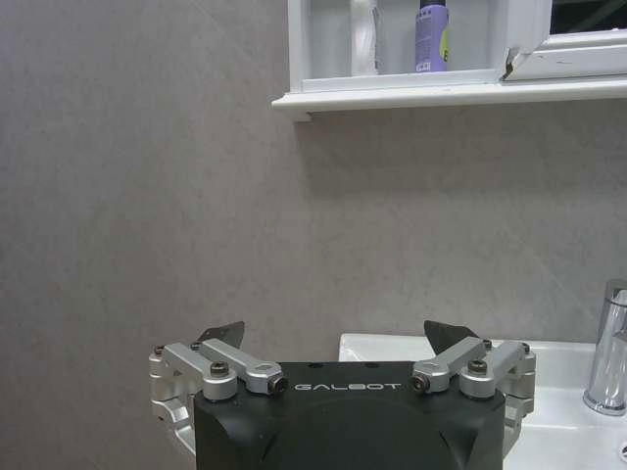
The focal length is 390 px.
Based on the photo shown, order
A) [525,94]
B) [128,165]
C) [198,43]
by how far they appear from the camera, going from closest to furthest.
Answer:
[525,94]
[198,43]
[128,165]

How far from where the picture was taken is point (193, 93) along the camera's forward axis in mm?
656

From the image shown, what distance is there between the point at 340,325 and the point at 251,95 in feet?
1.389

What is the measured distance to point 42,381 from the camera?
0.814m

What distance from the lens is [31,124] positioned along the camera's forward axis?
2.358 feet

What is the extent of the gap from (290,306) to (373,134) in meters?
0.330

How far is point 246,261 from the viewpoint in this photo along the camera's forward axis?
0.692m

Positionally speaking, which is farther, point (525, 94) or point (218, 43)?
point (218, 43)

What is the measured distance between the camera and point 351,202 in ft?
2.109

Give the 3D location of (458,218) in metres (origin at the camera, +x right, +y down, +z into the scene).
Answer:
(0.232, -0.035, 0.619)

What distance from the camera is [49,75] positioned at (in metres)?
0.696

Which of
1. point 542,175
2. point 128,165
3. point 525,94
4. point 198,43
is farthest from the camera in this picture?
point 128,165

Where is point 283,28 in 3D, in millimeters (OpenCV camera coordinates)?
(-50, -341, 615)

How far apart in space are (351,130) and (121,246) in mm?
477

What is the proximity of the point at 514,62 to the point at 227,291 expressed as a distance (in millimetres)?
565

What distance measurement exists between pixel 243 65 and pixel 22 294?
0.646 meters

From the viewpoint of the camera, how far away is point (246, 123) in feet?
2.132

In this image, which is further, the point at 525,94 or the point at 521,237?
the point at 521,237

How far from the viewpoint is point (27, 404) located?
0.831 metres

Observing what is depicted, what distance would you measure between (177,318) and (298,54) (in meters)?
0.516

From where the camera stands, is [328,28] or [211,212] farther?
[211,212]

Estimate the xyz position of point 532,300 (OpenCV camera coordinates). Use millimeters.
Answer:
(353, 97, 621)

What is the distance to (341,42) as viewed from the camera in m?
0.601
